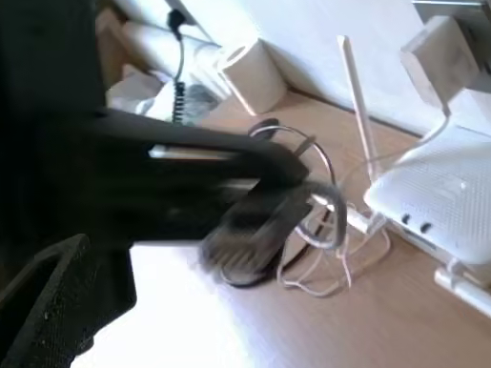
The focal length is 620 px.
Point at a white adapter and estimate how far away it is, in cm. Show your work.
Location: (437, 55)
Edges: (422, 29), (456, 93)
Size in the image = √((456 − 422)² + (93 − 29)²) = 72 px
True size ≈ 5.7 cm
Depth = focal length × true size ÷ size in the image = 620 × 5.7 ÷ 72 = 49.1 cm
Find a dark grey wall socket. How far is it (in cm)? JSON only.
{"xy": [471, 10], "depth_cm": 45.6}
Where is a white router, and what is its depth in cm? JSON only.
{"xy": [475, 201], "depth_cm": 51.8}
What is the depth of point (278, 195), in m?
0.148
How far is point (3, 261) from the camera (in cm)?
17.5
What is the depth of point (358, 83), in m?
0.645
